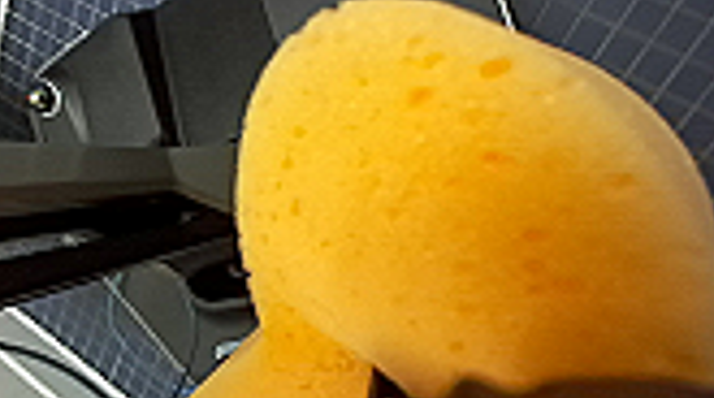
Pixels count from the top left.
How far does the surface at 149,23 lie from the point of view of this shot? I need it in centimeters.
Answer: ~52.0 cm
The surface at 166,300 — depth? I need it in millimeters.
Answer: ~497 mm
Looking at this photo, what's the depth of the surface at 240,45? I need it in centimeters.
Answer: ~47.7 cm
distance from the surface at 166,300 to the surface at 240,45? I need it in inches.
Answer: ~13.7 in
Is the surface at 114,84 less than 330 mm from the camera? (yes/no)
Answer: No
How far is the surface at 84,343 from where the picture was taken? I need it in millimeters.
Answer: ~1001 mm
